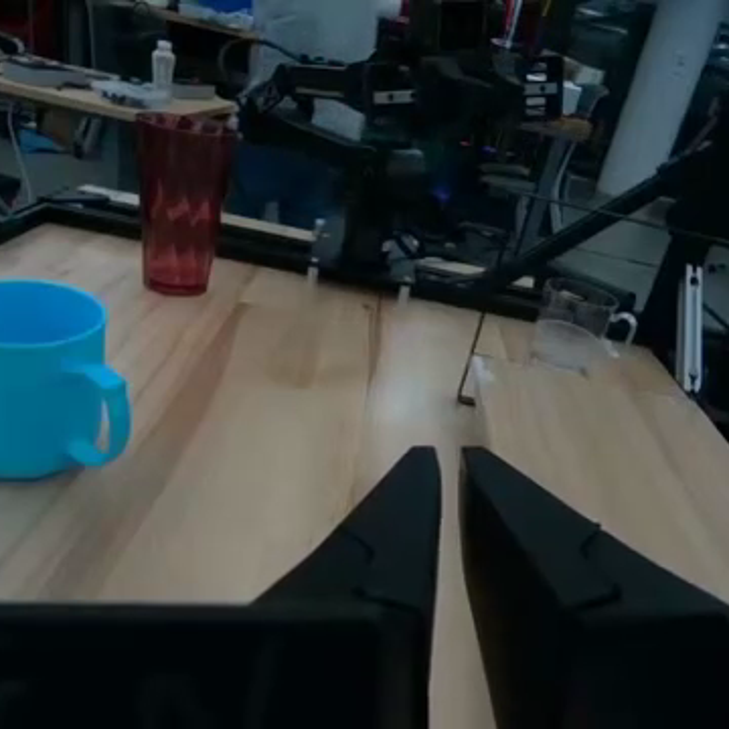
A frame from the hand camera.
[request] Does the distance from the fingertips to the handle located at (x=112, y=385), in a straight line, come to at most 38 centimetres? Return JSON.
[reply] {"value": true}
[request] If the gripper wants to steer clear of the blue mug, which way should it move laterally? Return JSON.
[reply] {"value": "right"}
